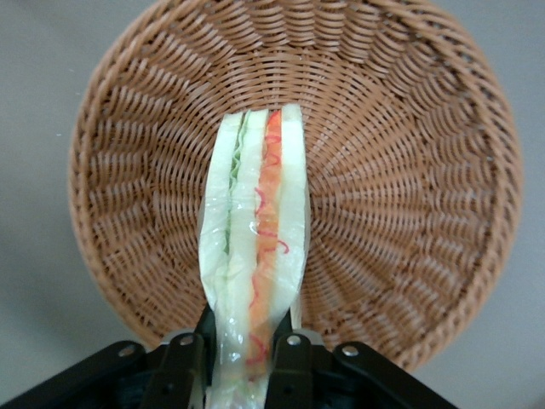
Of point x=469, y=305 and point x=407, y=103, point x=469, y=305 is higher.
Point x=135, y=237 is 1.0 inches above the table.
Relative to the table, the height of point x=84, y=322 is 0.0 inches.
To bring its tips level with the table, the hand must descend 4.7 inches.
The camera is 10.4 inches above the table.
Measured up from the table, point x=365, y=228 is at 0.6 inches.
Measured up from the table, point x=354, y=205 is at 0.6 inches.
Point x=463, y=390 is 0.0 inches above the table.
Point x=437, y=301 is 1.8 inches above the table.
